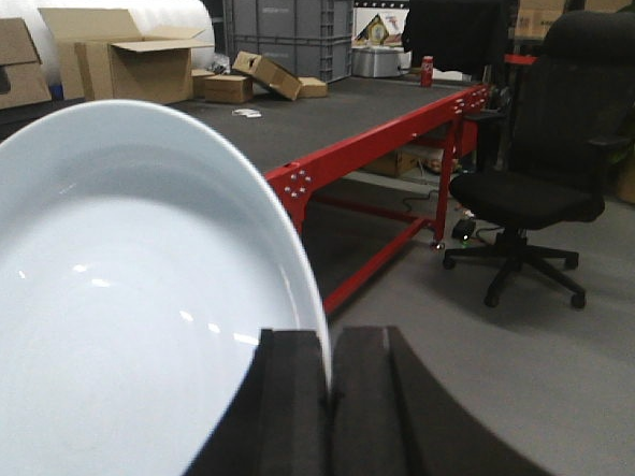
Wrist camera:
Query: how far away is point x=625, y=279 from the camera in this shot
Use metres.
Result: About 2.3 metres.
Query: checking depth order, point x=561, y=400 or the plate at x=121, y=322 nearer the camera?
Result: Looks like the plate at x=121, y=322.
Query: How far does point x=370, y=112 lie from the point of view of this shot (metres)?
Result: It's 2.1 metres away.
Query: Point x=169, y=164 — depth (metres)?
Result: Around 0.2 metres.
Query: Under 0.3 metres from the camera, point x=131, y=114?
Result: Yes
Query: Tell me the distance between the plate at x=121, y=322 and point x=591, y=25. Use metres.
Result: Roughly 2.4 metres.
